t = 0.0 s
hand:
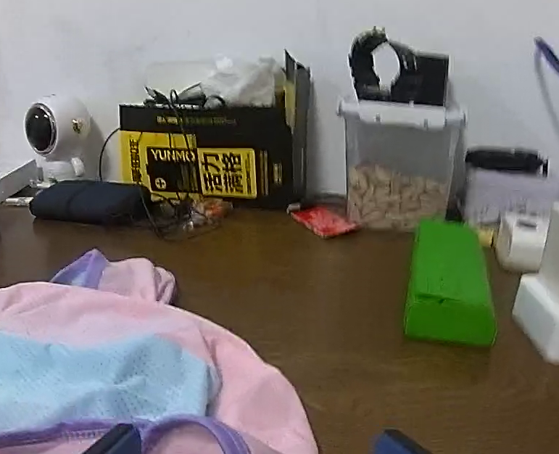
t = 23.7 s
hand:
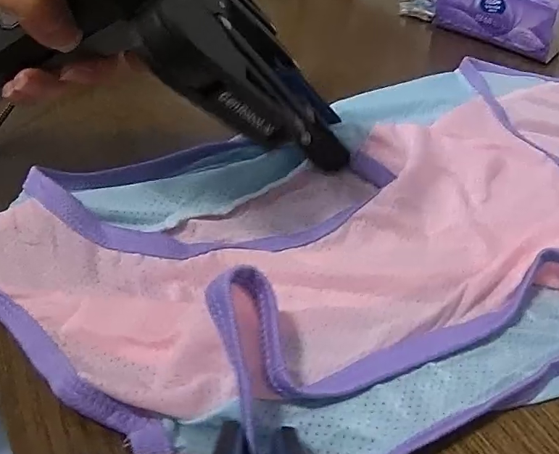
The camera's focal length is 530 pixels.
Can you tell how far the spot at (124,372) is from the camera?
6.7 inches
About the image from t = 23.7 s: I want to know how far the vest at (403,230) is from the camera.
9.6 inches
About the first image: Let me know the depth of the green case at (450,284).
13.4 inches
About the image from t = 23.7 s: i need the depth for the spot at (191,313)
7.6 inches
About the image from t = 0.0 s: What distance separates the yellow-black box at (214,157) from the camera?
21.8 inches
